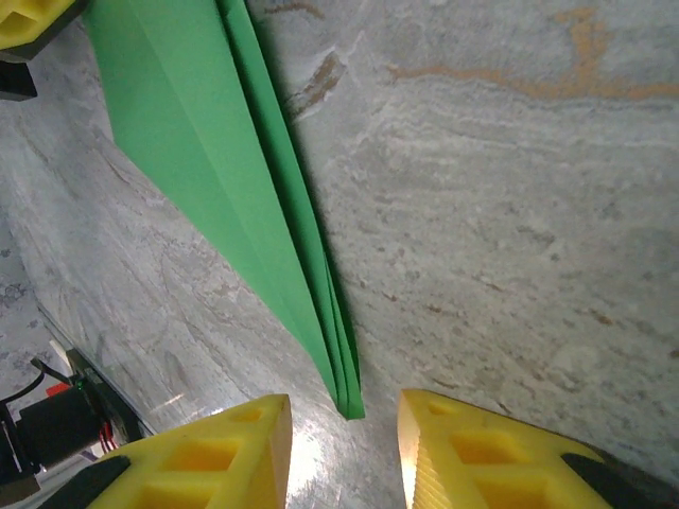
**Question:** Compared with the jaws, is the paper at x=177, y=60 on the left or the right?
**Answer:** Left

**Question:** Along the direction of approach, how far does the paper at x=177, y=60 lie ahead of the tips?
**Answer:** Approximately 57 mm

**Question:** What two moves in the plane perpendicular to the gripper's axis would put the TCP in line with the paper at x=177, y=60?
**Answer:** Left by 46 mm, then up by 72 mm

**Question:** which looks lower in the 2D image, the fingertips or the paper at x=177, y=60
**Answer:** The fingertips

